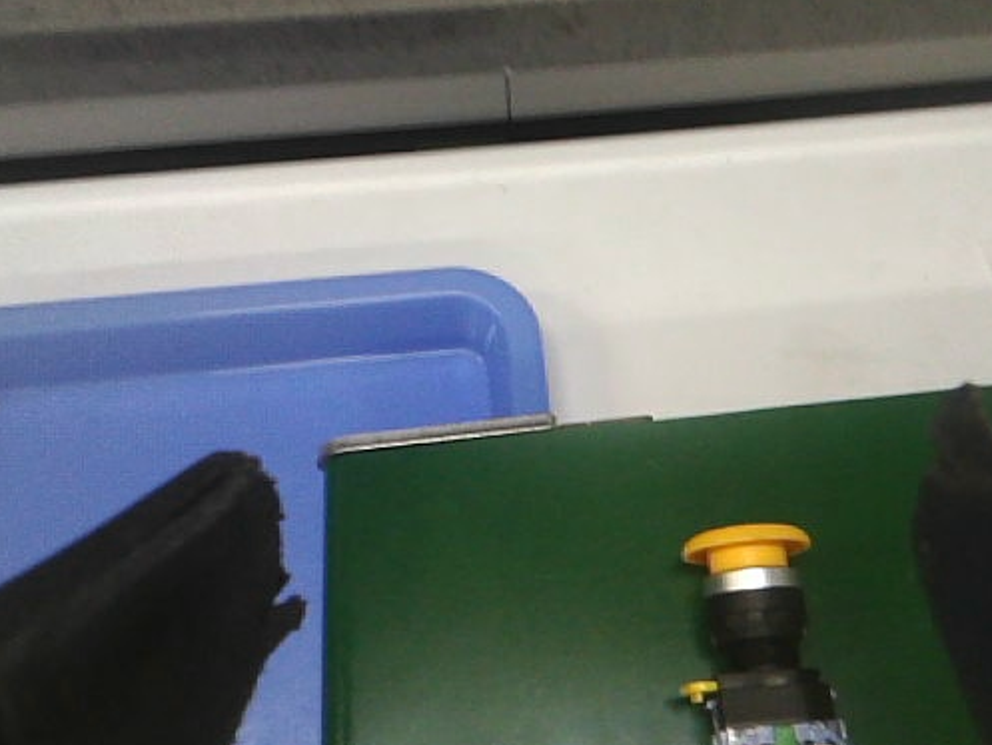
Prompt: Determine if the end effector, advanced 10 cm along its pointing direction, would still be short of the blue tray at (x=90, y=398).
1) No
2) Yes
Response: 2

Prompt: Give the horizontal offset in the image from the fingertips to the blue tray.
1) right 19.9 cm
2) left 19.9 cm
Response: 2

